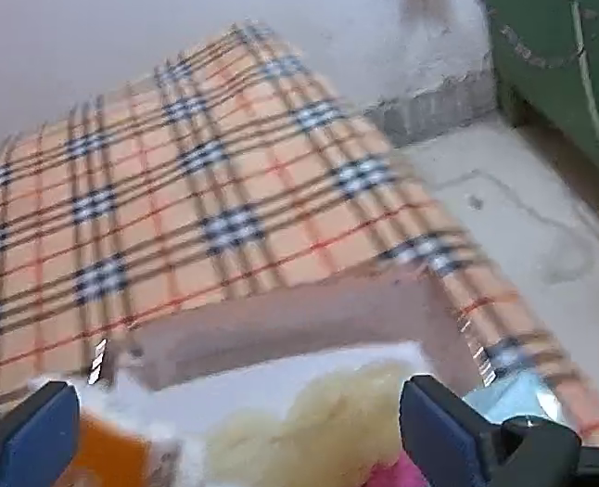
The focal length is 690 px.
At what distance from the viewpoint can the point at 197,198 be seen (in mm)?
508

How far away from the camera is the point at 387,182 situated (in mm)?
474

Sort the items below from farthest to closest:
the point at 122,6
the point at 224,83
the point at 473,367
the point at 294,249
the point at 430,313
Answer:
the point at 122,6
the point at 224,83
the point at 294,249
the point at 430,313
the point at 473,367

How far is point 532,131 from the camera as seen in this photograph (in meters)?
1.22

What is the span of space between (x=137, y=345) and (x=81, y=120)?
35.6 cm

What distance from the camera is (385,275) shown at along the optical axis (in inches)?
14.51

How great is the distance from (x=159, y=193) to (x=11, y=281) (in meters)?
0.13

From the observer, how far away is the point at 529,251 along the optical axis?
3.323 feet

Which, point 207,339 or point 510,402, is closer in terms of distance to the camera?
point 510,402

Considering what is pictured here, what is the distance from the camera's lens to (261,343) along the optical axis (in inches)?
14.73

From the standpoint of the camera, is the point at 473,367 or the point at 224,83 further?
the point at 224,83

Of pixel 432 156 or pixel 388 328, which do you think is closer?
pixel 388 328

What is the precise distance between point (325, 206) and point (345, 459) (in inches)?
9.71

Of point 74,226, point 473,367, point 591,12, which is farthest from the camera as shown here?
point 591,12

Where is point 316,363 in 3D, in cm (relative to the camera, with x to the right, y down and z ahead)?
(1.0, 6.4, 36.7)

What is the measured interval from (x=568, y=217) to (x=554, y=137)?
0.21m

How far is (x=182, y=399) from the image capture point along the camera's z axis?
0.36 m

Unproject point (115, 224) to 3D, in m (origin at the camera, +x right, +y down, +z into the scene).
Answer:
(-0.139, -0.014, 0.511)

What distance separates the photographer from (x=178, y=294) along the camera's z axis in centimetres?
43.7

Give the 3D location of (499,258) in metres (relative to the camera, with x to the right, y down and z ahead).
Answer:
(0.304, 0.023, 1.022)

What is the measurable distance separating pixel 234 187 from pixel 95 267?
0.12 m

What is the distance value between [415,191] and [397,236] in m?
0.05

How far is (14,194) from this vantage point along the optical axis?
0.58 metres
